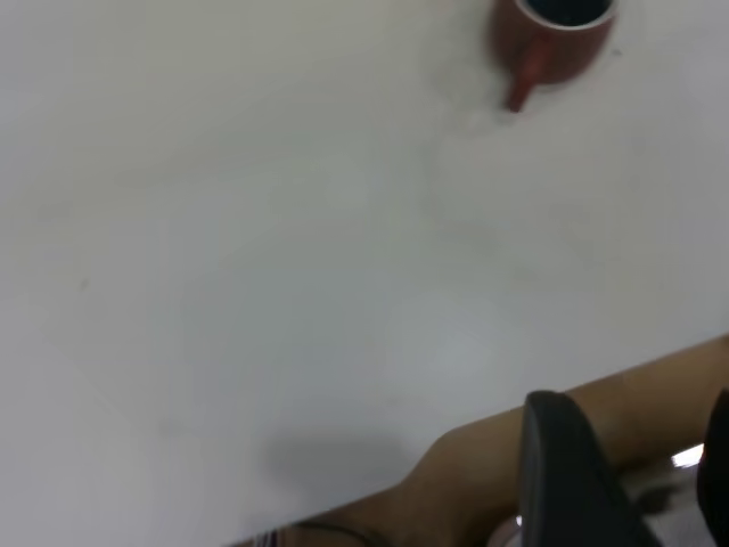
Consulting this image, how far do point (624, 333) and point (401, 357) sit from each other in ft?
0.581

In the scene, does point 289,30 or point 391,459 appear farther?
point 289,30

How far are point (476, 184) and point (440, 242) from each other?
58mm

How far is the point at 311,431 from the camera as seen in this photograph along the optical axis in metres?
0.548

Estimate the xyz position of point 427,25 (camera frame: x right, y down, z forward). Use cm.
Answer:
(4.7, -21.8, 59.6)

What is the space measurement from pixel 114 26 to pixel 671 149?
478 millimetres

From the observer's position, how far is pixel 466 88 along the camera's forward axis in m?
0.588

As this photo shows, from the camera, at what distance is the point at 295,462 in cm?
54.4

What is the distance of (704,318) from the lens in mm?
555

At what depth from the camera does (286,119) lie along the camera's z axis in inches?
23.09

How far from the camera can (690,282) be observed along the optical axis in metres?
0.560

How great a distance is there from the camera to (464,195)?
0.574m

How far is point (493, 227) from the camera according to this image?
1.869 ft

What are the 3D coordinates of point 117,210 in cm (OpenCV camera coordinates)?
(-20.9, -5.9, 57.8)

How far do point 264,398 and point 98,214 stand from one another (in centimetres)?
20.5

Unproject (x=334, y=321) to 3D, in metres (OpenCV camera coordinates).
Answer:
(-0.031, 0.032, 0.560)

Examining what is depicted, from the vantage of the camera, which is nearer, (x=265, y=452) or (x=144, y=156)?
(x=265, y=452)

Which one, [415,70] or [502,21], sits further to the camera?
[415,70]

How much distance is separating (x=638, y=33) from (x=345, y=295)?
33.0 centimetres

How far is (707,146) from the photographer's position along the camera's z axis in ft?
1.889

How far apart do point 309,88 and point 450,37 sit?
0.127m
